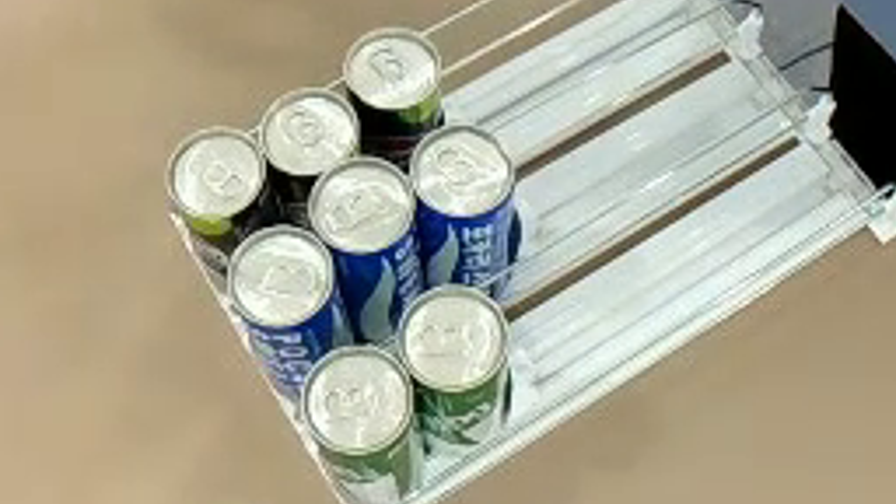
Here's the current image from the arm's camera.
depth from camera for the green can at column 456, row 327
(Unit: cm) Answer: 58.4 cm
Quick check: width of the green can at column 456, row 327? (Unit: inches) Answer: 1.8 in
